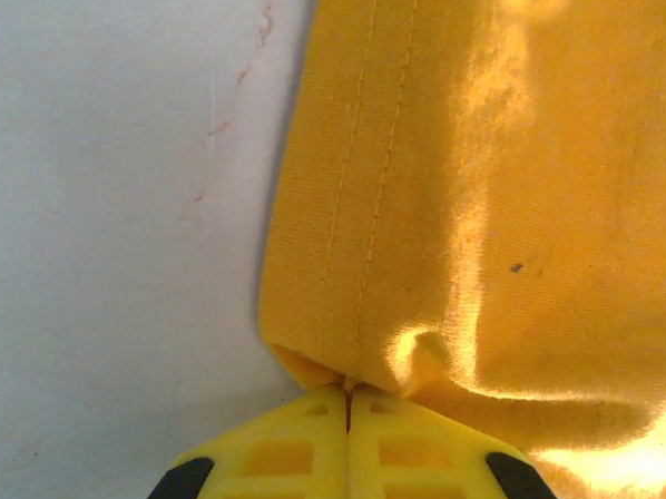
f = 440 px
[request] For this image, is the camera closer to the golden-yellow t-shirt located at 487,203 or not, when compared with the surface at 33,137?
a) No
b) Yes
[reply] a) No
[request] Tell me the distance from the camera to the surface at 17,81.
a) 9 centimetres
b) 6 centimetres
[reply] b) 6 centimetres
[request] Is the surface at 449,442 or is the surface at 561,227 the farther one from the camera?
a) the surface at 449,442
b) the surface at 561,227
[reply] b) the surface at 561,227
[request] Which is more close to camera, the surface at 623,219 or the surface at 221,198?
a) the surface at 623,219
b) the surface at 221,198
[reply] b) the surface at 221,198
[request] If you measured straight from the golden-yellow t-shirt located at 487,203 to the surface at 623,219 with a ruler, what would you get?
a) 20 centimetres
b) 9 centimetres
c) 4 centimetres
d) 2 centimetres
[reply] c) 4 centimetres
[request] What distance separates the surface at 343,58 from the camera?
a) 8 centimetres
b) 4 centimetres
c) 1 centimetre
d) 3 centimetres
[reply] a) 8 centimetres
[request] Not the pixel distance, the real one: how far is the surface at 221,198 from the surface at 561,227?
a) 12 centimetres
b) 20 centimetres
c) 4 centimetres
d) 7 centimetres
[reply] d) 7 centimetres
